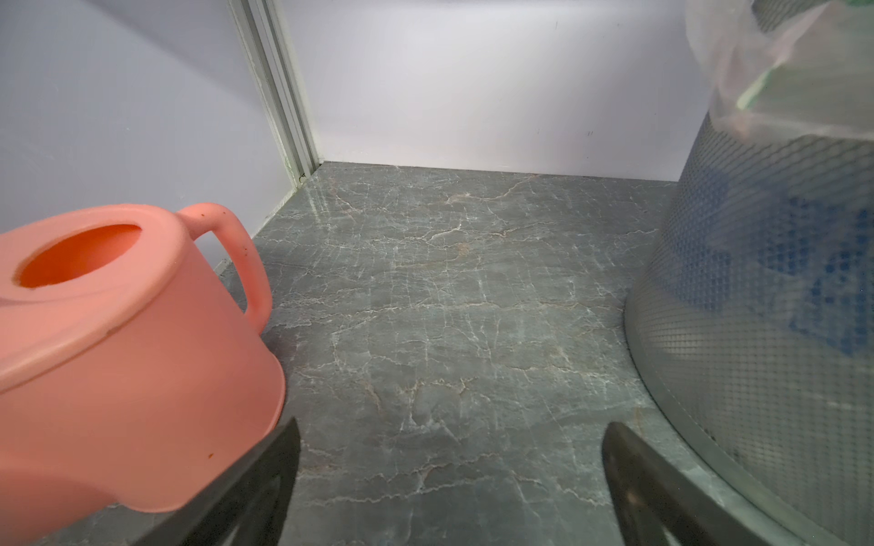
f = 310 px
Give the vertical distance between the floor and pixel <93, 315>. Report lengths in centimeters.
11.7
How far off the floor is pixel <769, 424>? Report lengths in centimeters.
5.0
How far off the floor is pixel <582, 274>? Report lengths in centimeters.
0.0
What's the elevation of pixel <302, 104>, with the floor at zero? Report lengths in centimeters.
6.7
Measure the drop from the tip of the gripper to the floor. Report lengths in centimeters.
9.2
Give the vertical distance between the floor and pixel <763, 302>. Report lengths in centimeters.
9.5
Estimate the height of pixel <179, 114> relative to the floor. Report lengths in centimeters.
10.2
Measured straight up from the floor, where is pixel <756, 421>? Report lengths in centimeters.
4.6
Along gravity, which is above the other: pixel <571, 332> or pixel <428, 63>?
pixel <428, 63>
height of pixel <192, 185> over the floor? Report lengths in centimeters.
4.7
